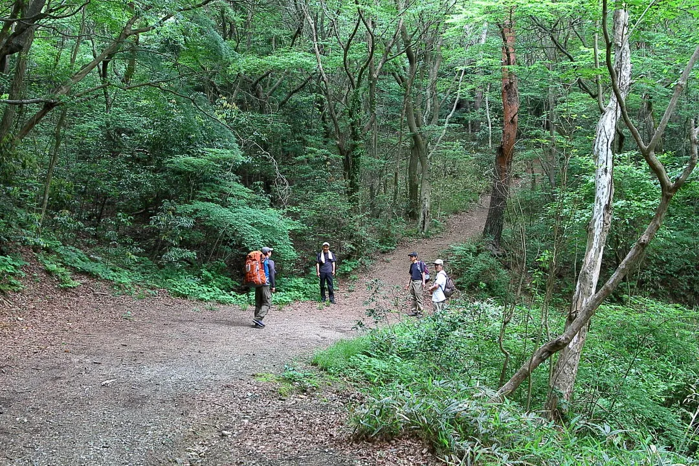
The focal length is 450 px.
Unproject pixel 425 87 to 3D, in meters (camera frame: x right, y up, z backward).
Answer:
(3.79, 7.23, -22.61)

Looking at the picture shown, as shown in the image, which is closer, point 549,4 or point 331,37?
point 549,4

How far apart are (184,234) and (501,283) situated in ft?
33.7

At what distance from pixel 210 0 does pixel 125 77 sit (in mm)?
4936

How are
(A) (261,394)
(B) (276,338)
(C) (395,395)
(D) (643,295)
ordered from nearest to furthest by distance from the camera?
1. (C) (395,395)
2. (A) (261,394)
3. (B) (276,338)
4. (D) (643,295)

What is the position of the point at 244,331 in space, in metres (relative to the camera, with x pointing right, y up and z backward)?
(-2.07, -1.94, -8.98)

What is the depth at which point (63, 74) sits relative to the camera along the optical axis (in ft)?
34.3

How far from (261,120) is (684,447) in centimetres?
1742

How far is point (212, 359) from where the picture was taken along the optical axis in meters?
6.75

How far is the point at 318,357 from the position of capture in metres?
6.77

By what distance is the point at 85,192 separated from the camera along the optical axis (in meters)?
13.4

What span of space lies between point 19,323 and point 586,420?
886 centimetres

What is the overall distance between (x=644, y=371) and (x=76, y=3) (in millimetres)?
12402

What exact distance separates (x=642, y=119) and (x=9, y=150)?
21.8m

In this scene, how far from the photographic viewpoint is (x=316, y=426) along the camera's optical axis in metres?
4.66

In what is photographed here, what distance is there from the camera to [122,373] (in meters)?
5.80

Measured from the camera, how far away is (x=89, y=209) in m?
14.8

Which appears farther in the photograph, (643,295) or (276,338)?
(643,295)

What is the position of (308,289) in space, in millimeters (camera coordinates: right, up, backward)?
(-1306, -1799, -14430)

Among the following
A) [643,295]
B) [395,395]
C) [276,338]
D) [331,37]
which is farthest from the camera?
[331,37]

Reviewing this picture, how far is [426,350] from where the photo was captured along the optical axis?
21.8ft

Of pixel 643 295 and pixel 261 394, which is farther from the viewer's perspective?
pixel 643 295

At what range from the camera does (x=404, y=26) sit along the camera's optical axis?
17.6 metres
